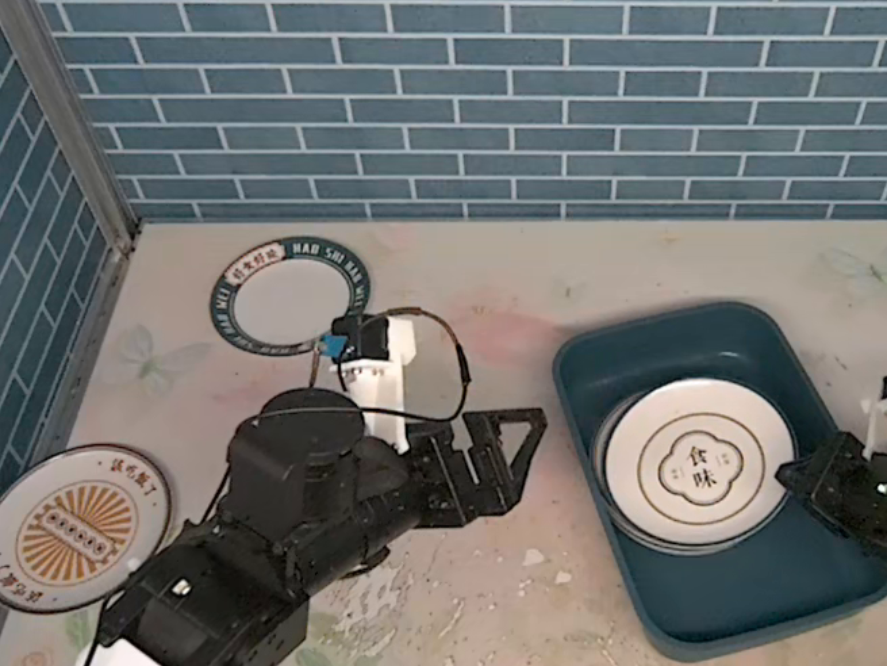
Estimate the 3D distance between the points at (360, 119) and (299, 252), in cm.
17.9
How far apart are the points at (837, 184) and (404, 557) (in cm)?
70.0
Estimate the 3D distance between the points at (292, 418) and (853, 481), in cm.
46.0
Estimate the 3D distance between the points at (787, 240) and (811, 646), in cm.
53.1
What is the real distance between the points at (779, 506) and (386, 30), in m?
0.644
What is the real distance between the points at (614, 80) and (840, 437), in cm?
52.0
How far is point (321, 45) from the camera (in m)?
1.091
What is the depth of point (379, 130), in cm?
118.6
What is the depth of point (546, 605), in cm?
93.1
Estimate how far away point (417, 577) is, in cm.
94.7
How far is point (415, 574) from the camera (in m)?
0.947
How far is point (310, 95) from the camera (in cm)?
114.9
